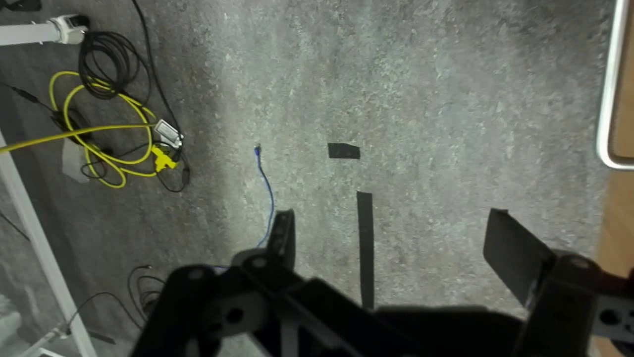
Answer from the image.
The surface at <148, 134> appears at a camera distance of 1.383 m.
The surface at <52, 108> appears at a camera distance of 1.503 m.
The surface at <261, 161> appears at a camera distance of 1.249 m.
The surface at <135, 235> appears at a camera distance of 1.679 m.
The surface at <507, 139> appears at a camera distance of 0.934 m.
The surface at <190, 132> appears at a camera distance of 1.309 m.
